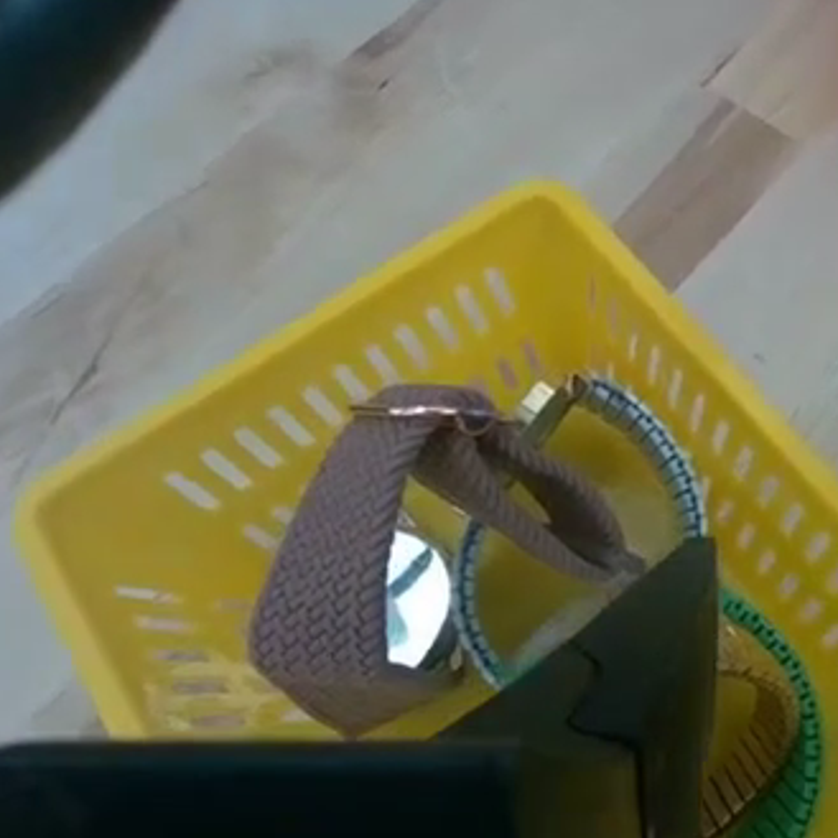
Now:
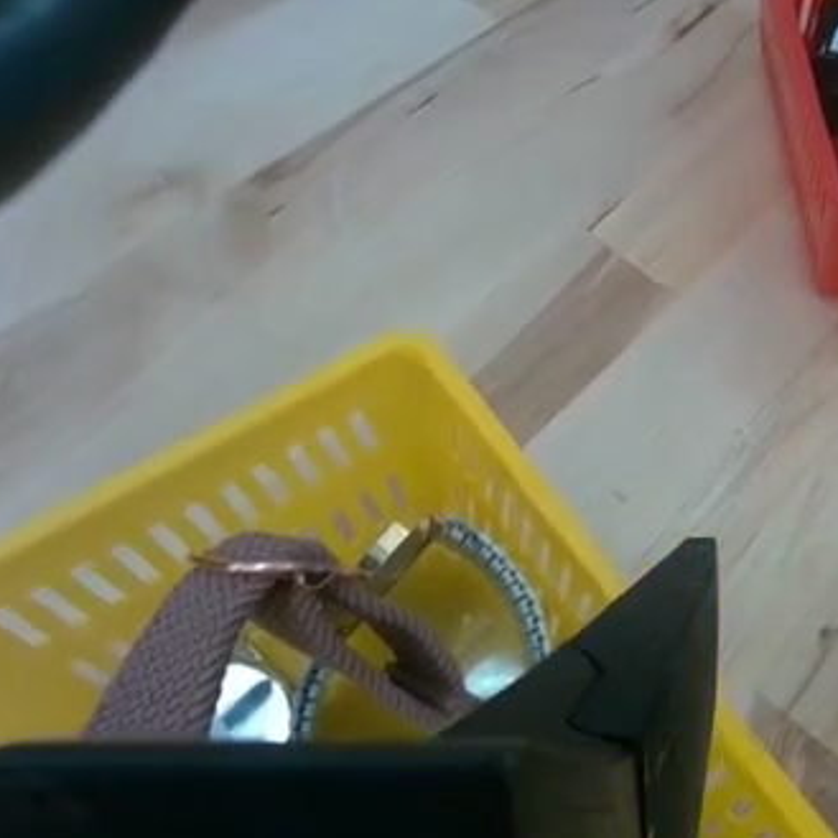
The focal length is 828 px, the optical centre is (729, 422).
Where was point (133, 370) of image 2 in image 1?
[264, 252]
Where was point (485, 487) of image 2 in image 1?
[627, 345]
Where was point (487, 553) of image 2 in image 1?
[634, 413]
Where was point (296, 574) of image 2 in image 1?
[457, 419]
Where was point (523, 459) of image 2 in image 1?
[672, 304]
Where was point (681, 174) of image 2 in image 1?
[801, 15]
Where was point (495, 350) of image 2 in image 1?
[618, 213]
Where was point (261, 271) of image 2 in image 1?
[375, 146]
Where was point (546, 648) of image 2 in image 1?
[701, 509]
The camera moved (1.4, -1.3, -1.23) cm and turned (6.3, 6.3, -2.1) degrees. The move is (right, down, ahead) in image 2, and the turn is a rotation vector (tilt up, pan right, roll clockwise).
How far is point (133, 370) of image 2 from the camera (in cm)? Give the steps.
In image 1: (264, 252)
Lens distortion: small
Corrected for the turn = (264, 252) rotated by (-6.3, -6.3, 2.1) degrees = (151, 317)
Parallax in y = 317 - 370 = -53 px
Pixels from centre = 317 - 422 = -105 px
Depth = (focal length × move down - pixels from centre × move ahead) / parallax = (828 × (-1.3) - (-105) × (-1.23)) / (-53) = (-1076.4 - 129.15) / (-53) = -1205.55 / (-53) = 22.7 cm
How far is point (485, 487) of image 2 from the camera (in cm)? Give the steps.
In image 1: (627, 345)
Lens distortion: small
Corrected for the turn = (627, 345) rotated by (-6.3, -6.3, 2.1) degrees = (535, 430)
Parallax in y = 430 - 487 = -57 px
Pixels from centre = 430 - 422 = 8 px
Depth = (focal length × move down - pixels from centre × move ahead) / parallax = (828 × (-1.3) - 8 × (-1.23)) / (-57) = (-1076.4 - (-9.84)) / (-57) = -1066.56 / (-57) = 18.7 cm
